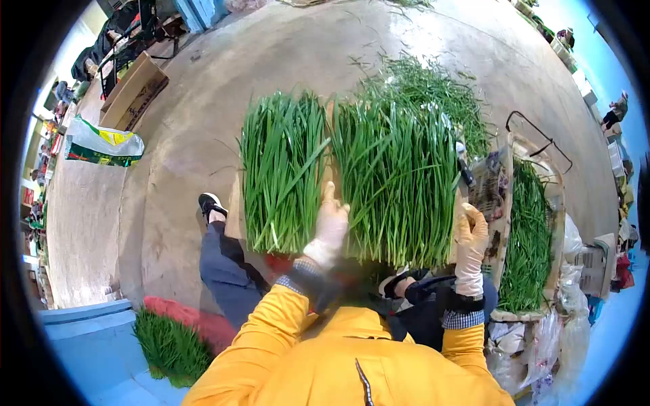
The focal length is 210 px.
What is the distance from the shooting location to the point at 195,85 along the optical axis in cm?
98.4

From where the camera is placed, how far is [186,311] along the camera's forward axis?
28.76 inches

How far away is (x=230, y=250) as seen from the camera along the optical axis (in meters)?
0.541

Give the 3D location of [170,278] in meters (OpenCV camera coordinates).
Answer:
(-0.861, 0.385, 0.754)

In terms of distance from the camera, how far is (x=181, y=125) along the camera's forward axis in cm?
93.2

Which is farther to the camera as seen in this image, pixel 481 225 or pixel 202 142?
pixel 202 142

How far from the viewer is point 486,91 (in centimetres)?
104.4

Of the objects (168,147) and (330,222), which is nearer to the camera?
(330,222)

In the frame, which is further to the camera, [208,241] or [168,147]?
[168,147]

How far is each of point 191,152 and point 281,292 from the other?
1022mm

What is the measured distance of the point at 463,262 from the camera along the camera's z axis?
0.321 m

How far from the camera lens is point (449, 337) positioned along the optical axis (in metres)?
0.297

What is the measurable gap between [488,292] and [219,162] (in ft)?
4.032

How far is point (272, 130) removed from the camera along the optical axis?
1.550 ft

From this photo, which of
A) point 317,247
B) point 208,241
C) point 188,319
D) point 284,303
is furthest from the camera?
point 188,319

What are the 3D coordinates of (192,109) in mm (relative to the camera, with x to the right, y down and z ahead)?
(-898, -576, 951)

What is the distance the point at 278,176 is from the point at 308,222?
0.122 m

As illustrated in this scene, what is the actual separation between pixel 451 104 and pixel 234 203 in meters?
1.068

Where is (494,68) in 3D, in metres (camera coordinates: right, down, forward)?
(1.344, -1.161, 1.116)

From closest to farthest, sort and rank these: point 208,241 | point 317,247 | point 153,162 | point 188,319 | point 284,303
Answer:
point 284,303, point 317,247, point 208,241, point 188,319, point 153,162

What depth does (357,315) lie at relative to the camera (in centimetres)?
36.0

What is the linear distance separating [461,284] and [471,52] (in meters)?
1.846

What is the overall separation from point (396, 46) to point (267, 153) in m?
1.238
